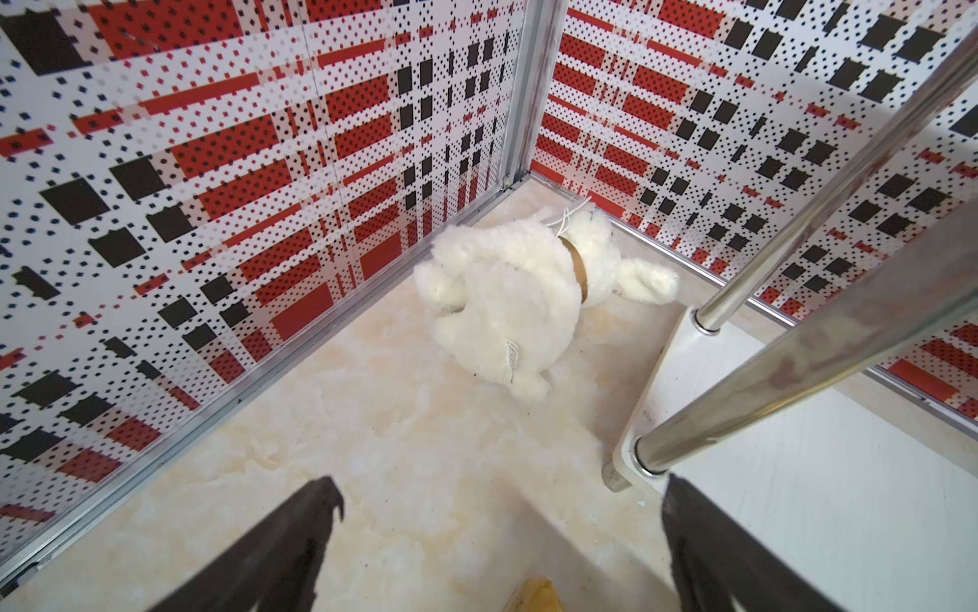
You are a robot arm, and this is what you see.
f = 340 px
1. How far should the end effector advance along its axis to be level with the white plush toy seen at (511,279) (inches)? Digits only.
7.6
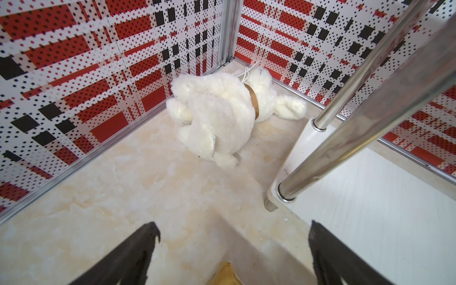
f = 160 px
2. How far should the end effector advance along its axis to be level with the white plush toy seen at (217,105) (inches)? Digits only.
6.7
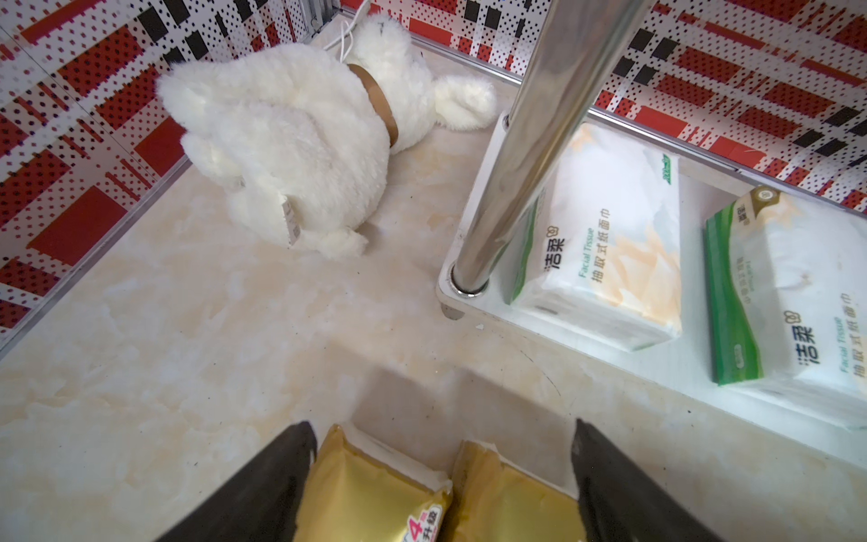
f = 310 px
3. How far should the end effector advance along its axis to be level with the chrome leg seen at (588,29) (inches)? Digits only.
1.2
